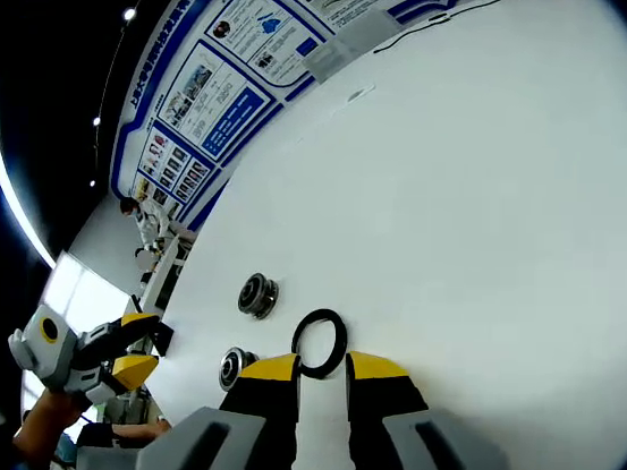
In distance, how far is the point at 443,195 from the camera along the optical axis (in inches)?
5.51

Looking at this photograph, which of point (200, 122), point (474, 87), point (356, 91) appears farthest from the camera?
point (200, 122)

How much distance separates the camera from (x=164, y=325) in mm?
459

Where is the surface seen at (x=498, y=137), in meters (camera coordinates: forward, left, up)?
(0.124, -0.132, 0.072)

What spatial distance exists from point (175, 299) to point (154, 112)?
2.76 m

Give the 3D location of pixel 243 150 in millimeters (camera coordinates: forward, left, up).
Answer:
(2569, 815, 983)

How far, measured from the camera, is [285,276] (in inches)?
8.81

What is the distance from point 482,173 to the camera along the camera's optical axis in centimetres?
12.3

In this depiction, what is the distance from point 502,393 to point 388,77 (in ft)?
1.55

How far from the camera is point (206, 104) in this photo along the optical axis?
2105 mm

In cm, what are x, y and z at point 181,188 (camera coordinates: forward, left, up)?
(313.8, 195.5, 69.8)

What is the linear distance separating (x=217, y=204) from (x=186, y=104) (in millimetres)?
2089

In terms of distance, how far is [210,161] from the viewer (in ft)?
8.93

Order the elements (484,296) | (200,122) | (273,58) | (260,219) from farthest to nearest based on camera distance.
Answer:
(200,122)
(273,58)
(260,219)
(484,296)

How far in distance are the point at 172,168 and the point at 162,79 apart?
1.31 m

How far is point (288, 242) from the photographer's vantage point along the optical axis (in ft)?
0.84

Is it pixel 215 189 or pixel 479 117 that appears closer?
pixel 479 117

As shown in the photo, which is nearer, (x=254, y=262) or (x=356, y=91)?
(x=254, y=262)

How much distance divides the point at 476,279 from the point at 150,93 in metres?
3.18

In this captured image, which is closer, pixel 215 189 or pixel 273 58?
pixel 273 58

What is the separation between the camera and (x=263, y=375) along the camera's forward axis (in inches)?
3.08

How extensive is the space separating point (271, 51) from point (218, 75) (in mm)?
591

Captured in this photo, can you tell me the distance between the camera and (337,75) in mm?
796
